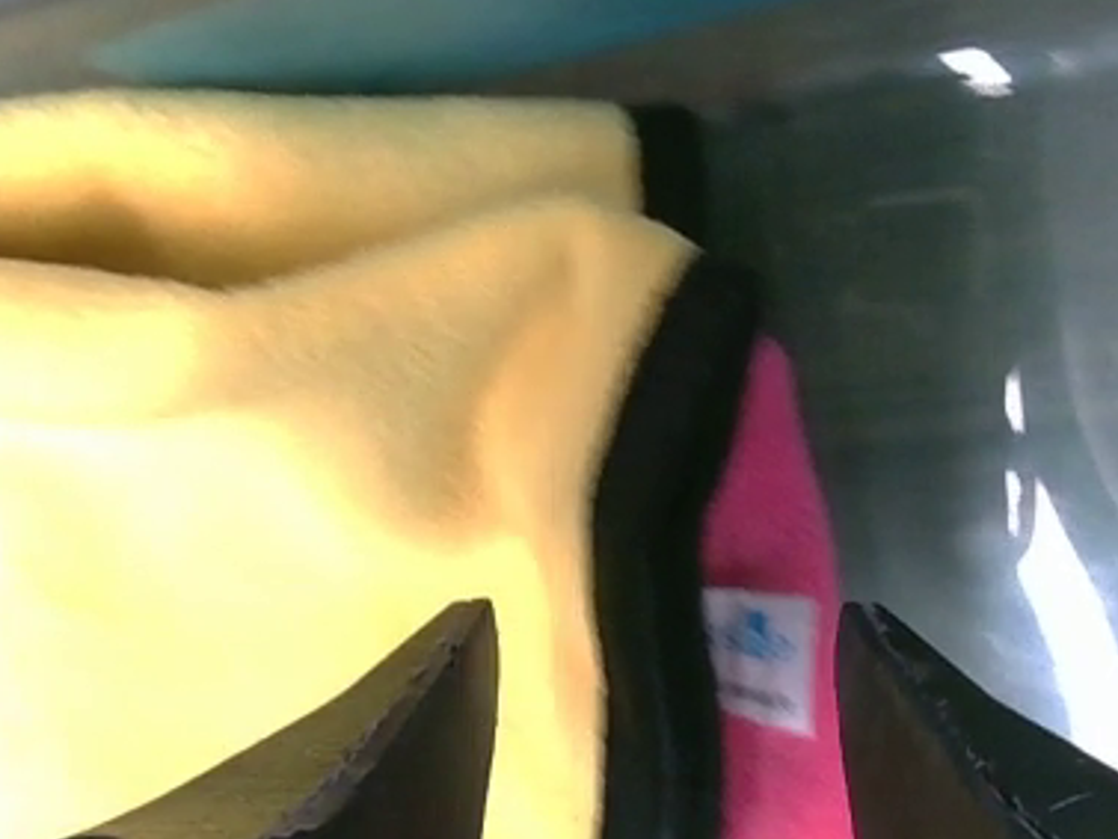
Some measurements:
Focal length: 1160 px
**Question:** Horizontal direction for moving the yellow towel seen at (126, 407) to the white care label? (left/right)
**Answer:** right

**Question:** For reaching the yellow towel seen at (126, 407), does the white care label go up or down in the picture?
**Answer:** up

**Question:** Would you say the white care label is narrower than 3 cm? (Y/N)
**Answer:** Y

